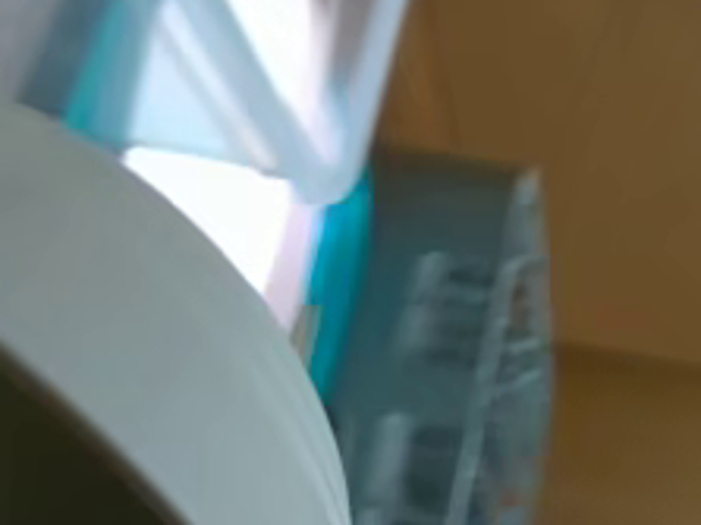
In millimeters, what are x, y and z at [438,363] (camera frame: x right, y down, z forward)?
(48, 56, 556)

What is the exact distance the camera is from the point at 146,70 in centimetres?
30.7

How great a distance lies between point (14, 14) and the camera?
264 mm

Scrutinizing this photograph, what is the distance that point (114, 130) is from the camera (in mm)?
301

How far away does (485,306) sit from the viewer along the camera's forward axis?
56.4cm

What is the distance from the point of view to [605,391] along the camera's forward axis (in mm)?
1272

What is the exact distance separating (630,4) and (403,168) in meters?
0.208

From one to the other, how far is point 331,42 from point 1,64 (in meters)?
0.088

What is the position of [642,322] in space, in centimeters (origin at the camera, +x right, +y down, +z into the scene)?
(34.0, 7.1, 118.7)

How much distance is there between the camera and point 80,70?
28.9 centimetres

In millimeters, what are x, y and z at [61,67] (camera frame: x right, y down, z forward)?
(-79, -53, 283)

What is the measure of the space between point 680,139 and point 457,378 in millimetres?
369

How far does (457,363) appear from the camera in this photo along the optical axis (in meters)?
0.555

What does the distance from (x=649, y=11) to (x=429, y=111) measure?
0.668 ft

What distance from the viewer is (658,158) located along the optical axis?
84.9cm

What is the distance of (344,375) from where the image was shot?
0.562m
